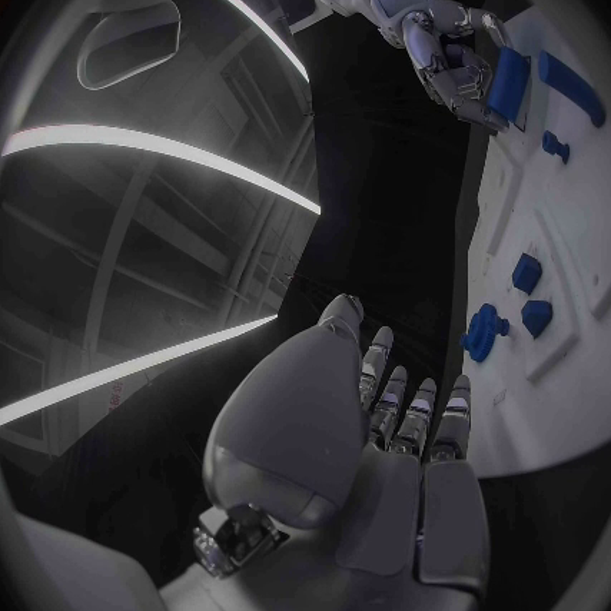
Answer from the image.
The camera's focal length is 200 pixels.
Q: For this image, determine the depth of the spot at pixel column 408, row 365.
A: 919mm, roughly.
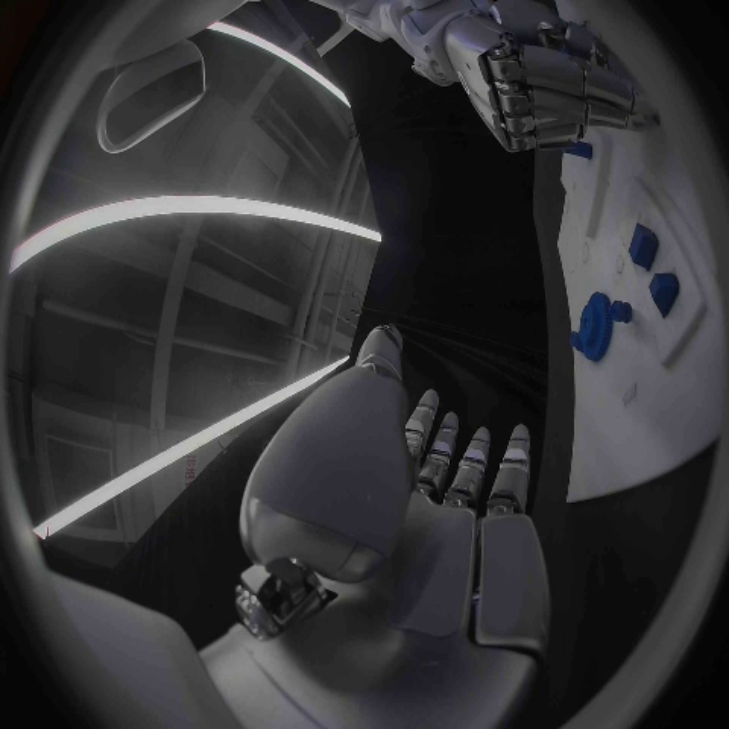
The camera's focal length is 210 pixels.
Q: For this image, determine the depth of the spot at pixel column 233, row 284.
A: 1794mm, roughly.
